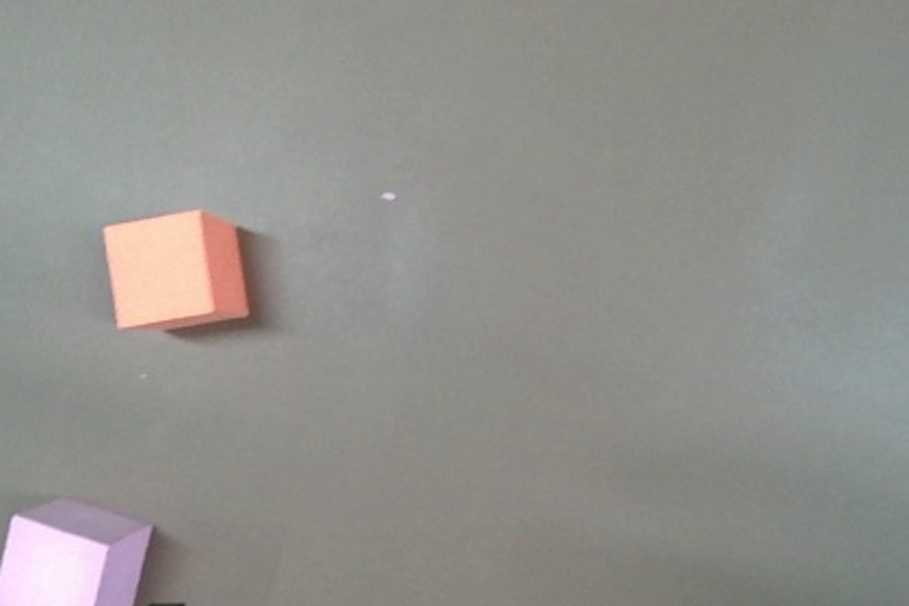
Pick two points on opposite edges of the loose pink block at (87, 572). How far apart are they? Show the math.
Actual size ≈ 8.5 cm
Edges: (2, 550), (138, 586)
Apparent size = √((138 - 2)² + (586 - 550)²) = 141 px
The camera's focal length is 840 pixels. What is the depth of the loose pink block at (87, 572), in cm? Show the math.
Depth = focal length × actual size / apparent size = 840 × 8.5 / 141 = 50.6 cm
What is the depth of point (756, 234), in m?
0.508
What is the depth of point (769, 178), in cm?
50.6
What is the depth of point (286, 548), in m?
0.541
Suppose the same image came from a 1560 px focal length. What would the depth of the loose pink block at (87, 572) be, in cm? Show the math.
Depth = focal length × actual size / apparent size = 1560 × 8.5 / 141 = 94.0 cm
